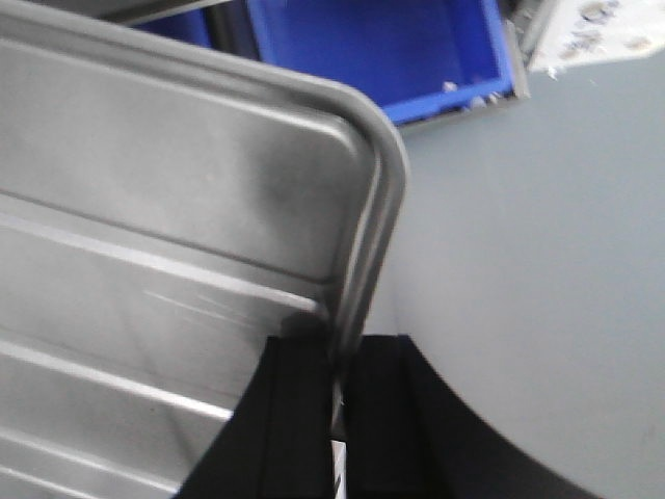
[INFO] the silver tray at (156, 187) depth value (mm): 117
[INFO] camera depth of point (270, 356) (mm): 101
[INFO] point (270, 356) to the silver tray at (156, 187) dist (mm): 47
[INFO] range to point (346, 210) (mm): 109
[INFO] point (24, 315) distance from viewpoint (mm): 140
